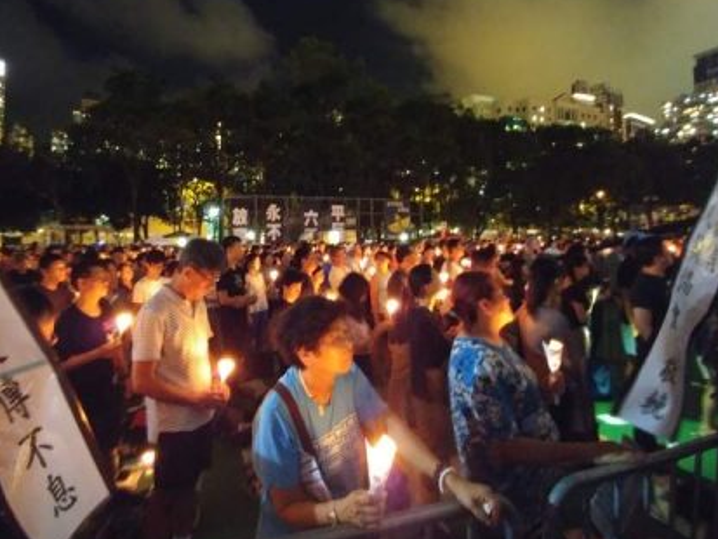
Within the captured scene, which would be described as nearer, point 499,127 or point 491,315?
point 491,315

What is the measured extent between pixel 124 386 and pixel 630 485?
4.10m

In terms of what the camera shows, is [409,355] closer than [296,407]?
No

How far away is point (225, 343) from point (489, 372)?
623 centimetres

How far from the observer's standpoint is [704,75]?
234 feet

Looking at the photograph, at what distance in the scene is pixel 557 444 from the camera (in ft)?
9.73

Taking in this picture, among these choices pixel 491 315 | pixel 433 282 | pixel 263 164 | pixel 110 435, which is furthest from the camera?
pixel 263 164

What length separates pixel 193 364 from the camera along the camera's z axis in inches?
165

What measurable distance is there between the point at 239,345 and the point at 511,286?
369cm

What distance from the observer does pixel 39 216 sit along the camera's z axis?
4827cm

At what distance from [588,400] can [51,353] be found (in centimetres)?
374

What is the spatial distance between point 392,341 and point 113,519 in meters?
2.58

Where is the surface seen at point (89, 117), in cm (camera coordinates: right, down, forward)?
(-1395, -788, 3373)

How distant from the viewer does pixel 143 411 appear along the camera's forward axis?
649 cm

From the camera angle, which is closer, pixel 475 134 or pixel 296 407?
pixel 296 407

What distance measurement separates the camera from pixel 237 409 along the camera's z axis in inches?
305

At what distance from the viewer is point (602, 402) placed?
6760 mm

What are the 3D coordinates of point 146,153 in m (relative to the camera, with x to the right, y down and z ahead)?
(-11.34, -6.18, 34.95)

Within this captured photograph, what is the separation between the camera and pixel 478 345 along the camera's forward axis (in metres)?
3.15

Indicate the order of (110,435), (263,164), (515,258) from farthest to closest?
(263,164), (515,258), (110,435)

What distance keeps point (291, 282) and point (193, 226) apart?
141 ft

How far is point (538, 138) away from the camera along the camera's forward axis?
5444 centimetres

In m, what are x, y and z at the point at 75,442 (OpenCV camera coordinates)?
(-0.99, 0.60, 2.29)
